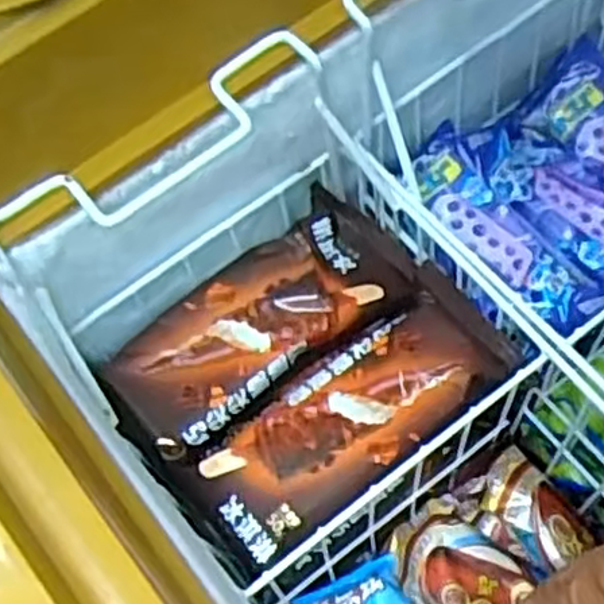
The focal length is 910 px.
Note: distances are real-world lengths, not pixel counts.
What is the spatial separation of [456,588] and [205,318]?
0.799 ft

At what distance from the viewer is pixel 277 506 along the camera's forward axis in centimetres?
49.0

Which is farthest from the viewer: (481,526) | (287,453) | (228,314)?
(481,526)

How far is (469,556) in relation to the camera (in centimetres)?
57.9

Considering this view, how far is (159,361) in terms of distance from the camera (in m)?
0.53

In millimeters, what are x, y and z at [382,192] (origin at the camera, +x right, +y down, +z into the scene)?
(47, -64, 546)

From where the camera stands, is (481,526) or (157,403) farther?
(481,526)

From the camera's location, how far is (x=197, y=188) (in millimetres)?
512

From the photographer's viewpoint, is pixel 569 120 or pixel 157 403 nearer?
pixel 157 403

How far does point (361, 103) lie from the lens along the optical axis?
1.774 feet

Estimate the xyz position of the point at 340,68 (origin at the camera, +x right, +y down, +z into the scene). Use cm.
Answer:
(2.1, -12.6, 51.0)

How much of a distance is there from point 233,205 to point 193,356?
0.09 m

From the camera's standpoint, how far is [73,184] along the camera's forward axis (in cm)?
45.7

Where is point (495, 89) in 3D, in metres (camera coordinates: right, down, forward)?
(0.136, -0.148, 0.653)

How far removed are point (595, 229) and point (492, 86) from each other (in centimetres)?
12.7

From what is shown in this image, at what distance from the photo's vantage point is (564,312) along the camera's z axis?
1.833 ft

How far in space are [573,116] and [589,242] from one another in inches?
3.66

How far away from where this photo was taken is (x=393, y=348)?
0.52 meters

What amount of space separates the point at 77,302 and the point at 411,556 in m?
0.27

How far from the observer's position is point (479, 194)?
0.60 m

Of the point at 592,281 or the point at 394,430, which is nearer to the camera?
the point at 394,430

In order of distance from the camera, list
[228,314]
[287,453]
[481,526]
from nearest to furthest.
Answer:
[287,453], [228,314], [481,526]

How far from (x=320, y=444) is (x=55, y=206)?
7.23 inches
